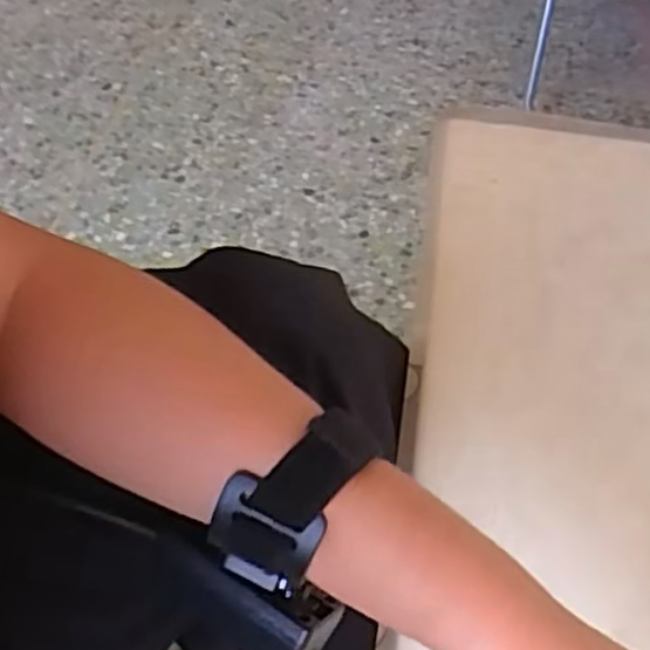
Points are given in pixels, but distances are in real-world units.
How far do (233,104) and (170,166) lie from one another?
18.0 centimetres

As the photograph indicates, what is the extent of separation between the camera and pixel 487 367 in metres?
0.49

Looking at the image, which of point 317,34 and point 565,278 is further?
point 317,34

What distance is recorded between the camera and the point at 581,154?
2.056ft

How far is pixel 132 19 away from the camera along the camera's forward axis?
1501mm

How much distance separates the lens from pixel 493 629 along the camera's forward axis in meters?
0.24

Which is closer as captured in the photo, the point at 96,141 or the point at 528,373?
the point at 528,373

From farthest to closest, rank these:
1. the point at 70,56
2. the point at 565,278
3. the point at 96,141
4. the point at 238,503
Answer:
1. the point at 70,56
2. the point at 96,141
3. the point at 565,278
4. the point at 238,503

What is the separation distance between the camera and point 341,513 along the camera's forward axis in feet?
0.87

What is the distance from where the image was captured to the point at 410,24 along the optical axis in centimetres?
152.7

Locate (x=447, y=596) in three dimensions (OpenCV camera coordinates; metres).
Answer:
(0.037, 0.080, 0.248)

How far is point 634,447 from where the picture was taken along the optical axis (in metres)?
0.45

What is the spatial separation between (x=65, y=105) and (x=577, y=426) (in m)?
1.10

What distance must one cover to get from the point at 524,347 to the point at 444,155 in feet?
0.59

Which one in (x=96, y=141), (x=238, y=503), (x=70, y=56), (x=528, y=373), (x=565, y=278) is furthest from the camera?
(x=70, y=56)

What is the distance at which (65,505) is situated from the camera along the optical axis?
341mm

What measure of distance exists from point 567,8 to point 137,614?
155.6cm

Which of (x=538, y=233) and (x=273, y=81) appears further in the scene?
(x=273, y=81)

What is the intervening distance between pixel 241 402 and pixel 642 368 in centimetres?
29.8

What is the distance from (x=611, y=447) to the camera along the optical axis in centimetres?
45.1

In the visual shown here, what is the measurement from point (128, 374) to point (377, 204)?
922 millimetres

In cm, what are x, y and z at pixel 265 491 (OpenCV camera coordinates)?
(-1.8, 5.3, 27.1)

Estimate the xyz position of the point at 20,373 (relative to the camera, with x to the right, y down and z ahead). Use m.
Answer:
(-0.103, 0.015, 0.293)
